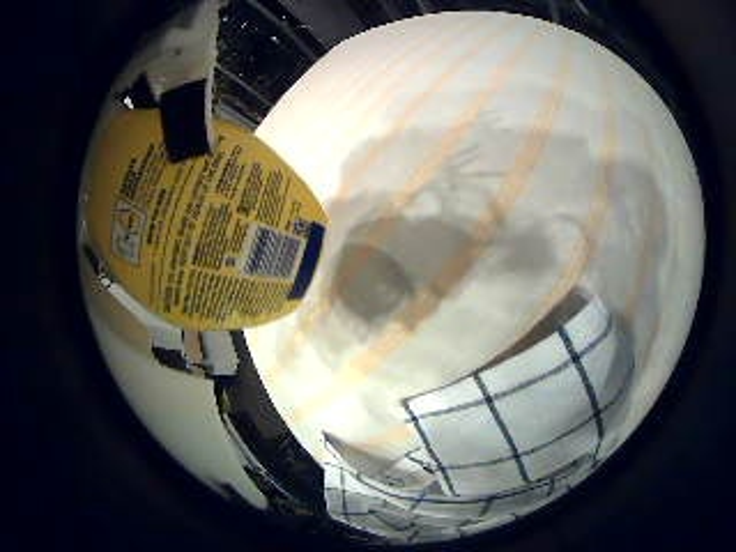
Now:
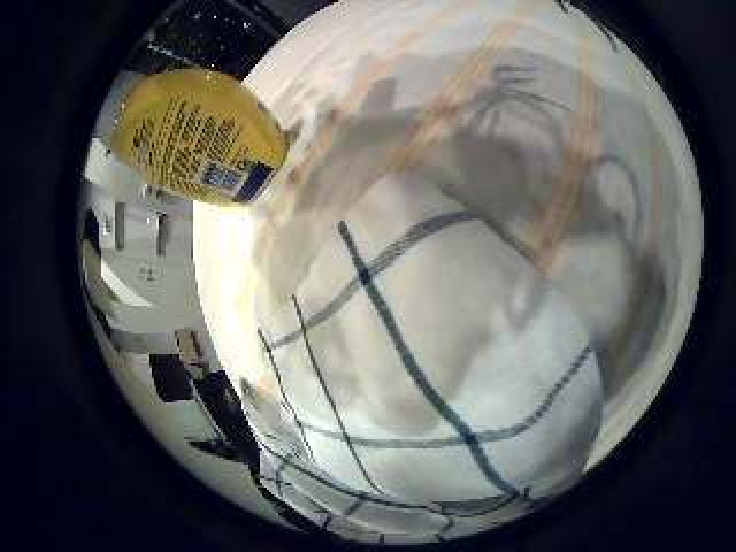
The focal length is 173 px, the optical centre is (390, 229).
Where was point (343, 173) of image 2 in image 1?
[526, 273]
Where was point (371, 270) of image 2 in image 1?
[580, 355]
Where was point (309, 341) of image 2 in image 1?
[497, 408]
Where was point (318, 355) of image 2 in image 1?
[506, 417]
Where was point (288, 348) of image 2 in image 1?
[453, 415]
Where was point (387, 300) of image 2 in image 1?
[584, 367]
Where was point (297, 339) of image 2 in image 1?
[474, 407]
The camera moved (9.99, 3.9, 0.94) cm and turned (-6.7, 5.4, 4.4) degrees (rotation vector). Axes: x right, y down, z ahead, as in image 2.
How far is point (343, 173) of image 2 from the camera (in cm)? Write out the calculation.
Same point in image 1: (526, 273)
Lens distortion: too large to triangulate
Depth ~ 8.6 cm
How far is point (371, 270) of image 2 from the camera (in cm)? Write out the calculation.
Same point in image 1: (580, 355)
Lens distortion: too large to triangulate
Depth ~ 4.7 cm
